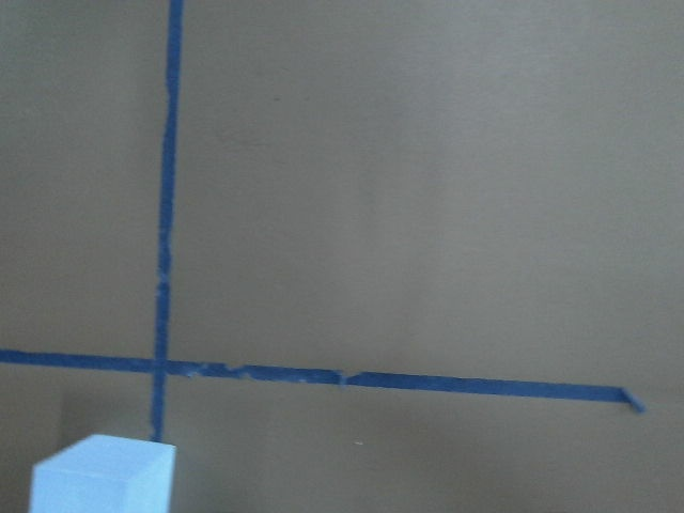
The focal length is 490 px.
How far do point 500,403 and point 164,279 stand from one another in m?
0.25

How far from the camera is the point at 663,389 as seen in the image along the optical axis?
0.32 metres

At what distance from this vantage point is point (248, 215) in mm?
346

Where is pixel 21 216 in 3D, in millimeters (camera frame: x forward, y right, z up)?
(360, -235, 28)

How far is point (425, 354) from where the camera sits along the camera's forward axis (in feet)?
1.09

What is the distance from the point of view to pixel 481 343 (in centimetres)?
33.1

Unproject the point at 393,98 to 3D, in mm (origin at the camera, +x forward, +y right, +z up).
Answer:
(338, 34, 107)

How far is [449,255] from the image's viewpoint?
1.094 ft

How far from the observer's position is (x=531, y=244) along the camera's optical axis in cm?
32.9

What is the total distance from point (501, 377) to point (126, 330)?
0.862 feet

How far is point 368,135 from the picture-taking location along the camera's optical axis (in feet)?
1.11

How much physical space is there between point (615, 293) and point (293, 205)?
222mm

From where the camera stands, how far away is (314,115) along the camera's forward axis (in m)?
0.34

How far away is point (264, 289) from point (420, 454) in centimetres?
15.5

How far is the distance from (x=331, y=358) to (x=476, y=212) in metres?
0.14

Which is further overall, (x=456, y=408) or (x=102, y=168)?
(x=102, y=168)

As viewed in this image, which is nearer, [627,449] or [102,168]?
[627,449]

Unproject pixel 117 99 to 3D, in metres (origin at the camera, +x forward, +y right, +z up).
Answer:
(0.354, -0.162, 0.111)

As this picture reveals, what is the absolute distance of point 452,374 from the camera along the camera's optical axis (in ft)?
1.09

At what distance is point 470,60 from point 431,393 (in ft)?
0.74
